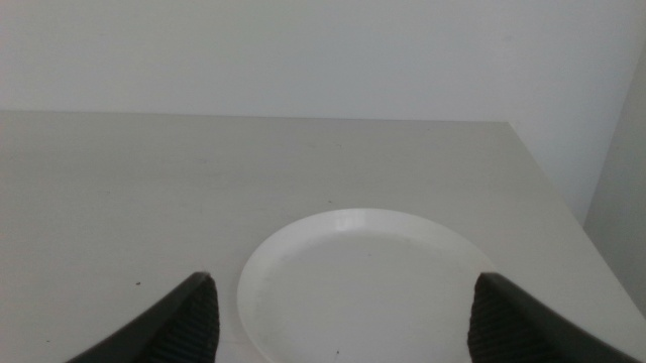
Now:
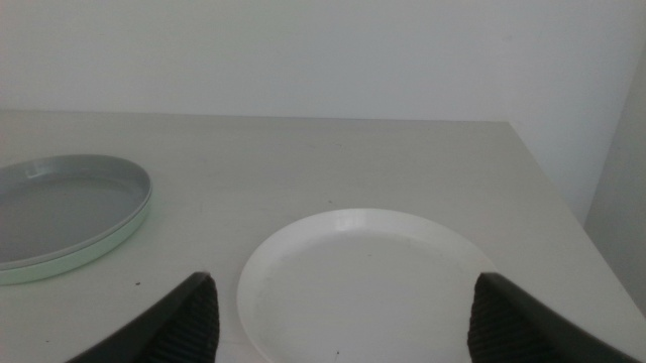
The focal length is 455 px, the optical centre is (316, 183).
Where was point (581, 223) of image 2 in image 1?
[580, 223]
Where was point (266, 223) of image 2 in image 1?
[266, 223]
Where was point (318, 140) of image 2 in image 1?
[317, 140]
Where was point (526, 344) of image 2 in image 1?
on the gripper
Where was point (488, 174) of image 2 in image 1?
[487, 174]
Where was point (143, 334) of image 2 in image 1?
on the gripper
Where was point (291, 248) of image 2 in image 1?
[291, 248]
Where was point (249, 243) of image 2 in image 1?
[249, 243]
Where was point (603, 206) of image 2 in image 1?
[601, 205]
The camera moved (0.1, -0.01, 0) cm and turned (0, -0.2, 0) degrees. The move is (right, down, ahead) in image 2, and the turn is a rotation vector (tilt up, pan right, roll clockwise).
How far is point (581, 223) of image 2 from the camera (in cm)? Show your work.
Match in image 1: (580, 223)
Lens distortion: small
With the camera's turn undone = (580, 223) rotated by (0, 0.2, 0) degrees = (582, 223)
Disparity in x = 582 − 581 = 1 px, too small to triangulate
Depth ≈ 70.5 cm
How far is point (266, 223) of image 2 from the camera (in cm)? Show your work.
Match in image 1: (266, 223)
Lens distortion: small
With the camera's turn undone = (266, 223) rotated by (0, 0.2, 0) degrees = (268, 223)
Disparity in x = 268 − 266 = 2 px, too small to triangulate
Depth ≈ 42.0 cm
